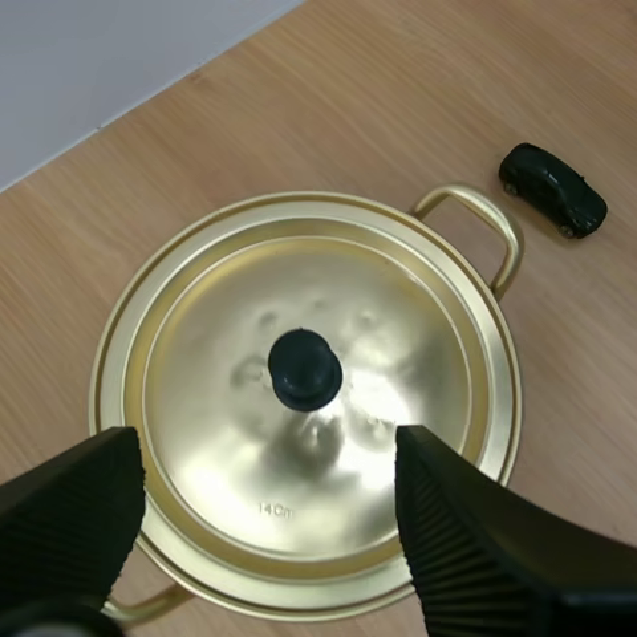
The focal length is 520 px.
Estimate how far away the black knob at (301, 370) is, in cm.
19.4
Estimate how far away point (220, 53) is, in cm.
35.8
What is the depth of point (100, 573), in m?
0.096
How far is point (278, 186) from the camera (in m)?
0.322
